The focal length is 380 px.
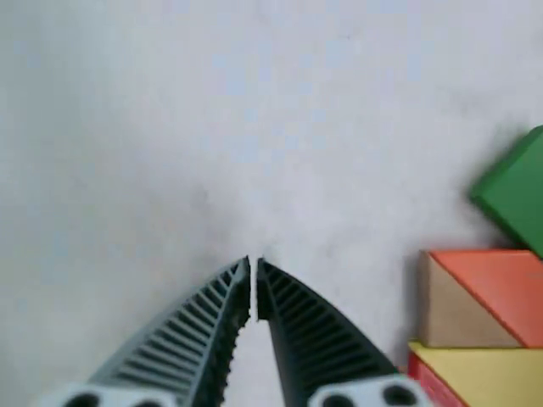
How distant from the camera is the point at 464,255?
136 mm

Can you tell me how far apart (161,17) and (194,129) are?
0.044 metres

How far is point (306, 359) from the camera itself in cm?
8.7

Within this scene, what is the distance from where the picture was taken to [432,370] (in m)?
0.137

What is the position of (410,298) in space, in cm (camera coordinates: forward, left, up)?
(14.5, -5.2, -3.6)

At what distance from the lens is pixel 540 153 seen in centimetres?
13.5

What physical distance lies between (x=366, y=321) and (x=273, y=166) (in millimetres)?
68

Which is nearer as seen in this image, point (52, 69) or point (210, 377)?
point (210, 377)

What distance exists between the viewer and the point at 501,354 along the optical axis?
0.136 m

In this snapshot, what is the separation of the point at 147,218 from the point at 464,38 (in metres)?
0.137

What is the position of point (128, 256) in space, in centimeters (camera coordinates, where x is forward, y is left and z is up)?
(14.5, 5.4, -2.0)

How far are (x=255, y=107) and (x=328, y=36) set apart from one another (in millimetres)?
38

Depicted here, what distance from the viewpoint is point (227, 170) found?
144 mm

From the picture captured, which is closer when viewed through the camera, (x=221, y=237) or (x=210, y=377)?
(x=210, y=377)

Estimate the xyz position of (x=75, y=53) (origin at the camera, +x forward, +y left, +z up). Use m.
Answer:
(0.145, 0.073, 0.057)

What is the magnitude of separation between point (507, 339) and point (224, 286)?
0.104 meters

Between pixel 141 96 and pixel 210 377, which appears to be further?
pixel 141 96

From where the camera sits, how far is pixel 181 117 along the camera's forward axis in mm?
144

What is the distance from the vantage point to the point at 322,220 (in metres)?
0.145

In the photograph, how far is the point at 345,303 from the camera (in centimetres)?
14.5

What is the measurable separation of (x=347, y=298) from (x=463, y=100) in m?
0.086
